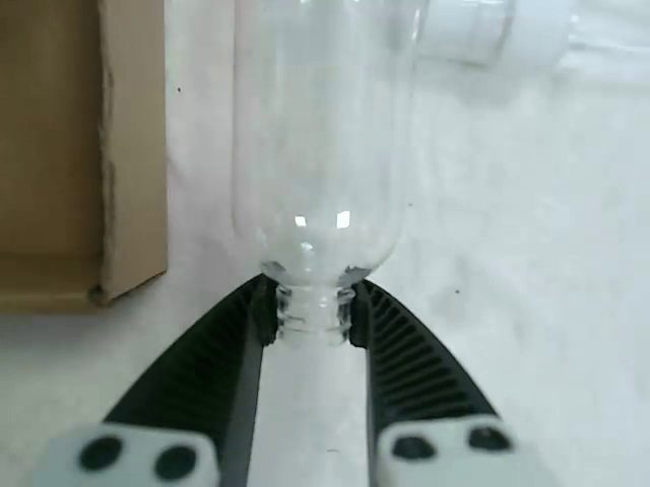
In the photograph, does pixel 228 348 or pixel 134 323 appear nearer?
pixel 228 348

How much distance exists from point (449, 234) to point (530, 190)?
3.2cm

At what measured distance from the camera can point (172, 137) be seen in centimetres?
15.2

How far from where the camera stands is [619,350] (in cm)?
16.2

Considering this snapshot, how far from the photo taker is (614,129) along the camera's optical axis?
0.15 meters

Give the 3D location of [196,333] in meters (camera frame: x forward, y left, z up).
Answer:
(0.110, 0.033, -0.021)

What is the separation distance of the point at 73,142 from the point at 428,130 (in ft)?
0.38

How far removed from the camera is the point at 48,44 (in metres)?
0.14

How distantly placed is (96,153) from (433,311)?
0.12m

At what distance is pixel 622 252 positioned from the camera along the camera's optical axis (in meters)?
0.16

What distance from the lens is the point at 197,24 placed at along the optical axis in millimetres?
150

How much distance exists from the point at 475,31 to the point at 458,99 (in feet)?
0.07

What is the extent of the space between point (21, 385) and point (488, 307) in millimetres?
161

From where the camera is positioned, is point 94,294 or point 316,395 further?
point 316,395

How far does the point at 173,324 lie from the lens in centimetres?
15.6

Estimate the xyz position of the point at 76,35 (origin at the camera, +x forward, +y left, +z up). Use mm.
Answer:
(142, 80, 65)

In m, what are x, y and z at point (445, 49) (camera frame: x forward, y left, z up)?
(0.143, -0.034, 0.060)

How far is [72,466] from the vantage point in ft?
0.23

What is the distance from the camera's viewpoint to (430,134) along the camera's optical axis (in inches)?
6.06

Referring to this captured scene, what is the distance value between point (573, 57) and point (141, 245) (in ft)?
0.48
